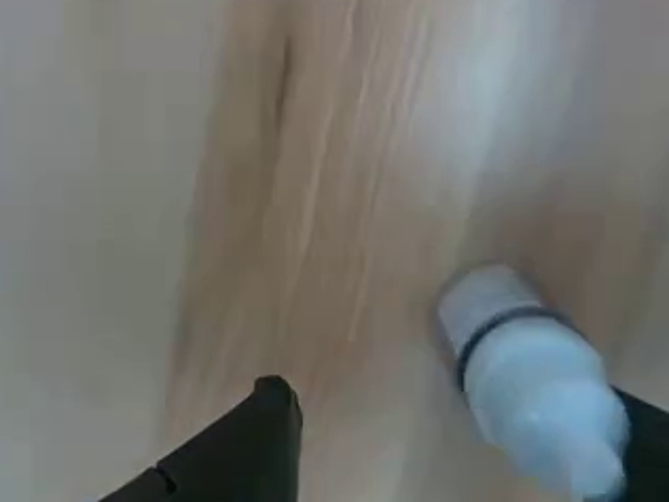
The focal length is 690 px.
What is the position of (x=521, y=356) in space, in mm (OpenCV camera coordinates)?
(24, 14, 87)

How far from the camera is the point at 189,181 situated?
0.361 ft

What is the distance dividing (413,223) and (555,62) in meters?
0.034

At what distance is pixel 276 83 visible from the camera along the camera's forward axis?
108 millimetres

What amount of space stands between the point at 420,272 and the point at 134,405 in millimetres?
54

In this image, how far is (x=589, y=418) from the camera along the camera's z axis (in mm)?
80

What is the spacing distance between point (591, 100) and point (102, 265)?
0.274ft

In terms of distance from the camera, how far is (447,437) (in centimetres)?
12.2

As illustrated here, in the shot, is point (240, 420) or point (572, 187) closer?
point (240, 420)

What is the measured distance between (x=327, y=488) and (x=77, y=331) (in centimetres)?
5.1

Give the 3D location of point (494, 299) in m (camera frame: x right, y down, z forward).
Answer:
(0.025, 0.008, 0.107)

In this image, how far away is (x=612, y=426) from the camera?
0.082 m

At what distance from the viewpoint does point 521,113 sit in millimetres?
111

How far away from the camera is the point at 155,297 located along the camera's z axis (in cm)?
11.4

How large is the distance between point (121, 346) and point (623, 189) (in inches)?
3.48

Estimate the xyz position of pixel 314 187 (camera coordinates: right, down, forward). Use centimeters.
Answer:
(-0.3, -1.0, 11.1)

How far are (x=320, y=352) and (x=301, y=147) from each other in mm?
35

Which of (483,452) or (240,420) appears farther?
(483,452)

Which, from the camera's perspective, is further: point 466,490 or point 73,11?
point 466,490

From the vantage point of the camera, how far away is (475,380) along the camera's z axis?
9.2 cm

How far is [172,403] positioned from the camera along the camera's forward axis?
0.118 meters
